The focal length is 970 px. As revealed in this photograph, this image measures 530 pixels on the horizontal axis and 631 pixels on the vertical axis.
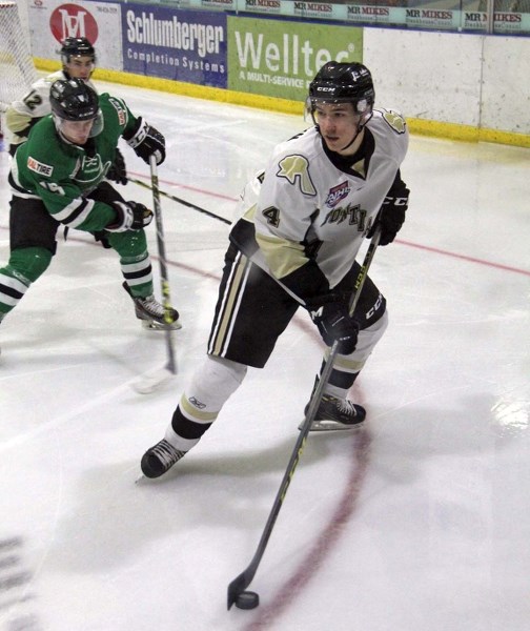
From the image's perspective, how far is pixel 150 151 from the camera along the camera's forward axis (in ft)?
12.9

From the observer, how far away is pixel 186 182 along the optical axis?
5.89 m

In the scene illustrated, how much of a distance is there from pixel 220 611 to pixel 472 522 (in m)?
0.72

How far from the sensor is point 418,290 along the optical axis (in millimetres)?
4125

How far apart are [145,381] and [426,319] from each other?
117cm

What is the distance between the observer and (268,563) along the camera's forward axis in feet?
7.66

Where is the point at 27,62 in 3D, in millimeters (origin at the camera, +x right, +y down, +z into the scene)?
(-1671, -1782, 6824)

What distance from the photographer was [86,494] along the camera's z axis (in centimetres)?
264

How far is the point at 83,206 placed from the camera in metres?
3.34

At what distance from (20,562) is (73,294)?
1.95 meters

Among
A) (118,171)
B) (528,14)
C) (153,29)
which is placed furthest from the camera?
(153,29)

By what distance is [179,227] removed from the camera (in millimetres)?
5078

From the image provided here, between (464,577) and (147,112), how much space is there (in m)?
6.34

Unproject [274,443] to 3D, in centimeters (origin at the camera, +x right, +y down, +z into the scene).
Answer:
(3, 38, 291)

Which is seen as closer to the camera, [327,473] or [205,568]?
[205,568]

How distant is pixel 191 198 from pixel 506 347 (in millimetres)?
2519

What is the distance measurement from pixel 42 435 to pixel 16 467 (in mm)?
197

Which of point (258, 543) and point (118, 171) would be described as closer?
point (258, 543)

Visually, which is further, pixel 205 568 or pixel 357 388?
pixel 357 388

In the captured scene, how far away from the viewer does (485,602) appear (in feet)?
7.12

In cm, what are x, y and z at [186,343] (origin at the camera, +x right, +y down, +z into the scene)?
(-30, 11, 365)

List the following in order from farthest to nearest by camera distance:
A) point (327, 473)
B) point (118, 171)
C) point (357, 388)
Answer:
point (118, 171) > point (357, 388) > point (327, 473)

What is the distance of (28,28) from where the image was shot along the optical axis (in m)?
10.3
